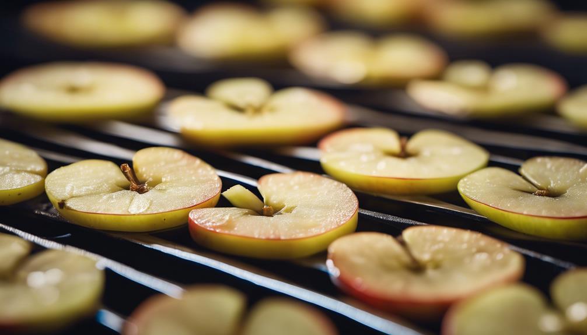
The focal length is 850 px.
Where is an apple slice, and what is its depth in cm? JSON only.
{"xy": [419, 267], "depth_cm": 29.9}
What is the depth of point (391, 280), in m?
0.29
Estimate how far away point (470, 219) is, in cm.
34.2
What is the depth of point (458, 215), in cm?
34.2
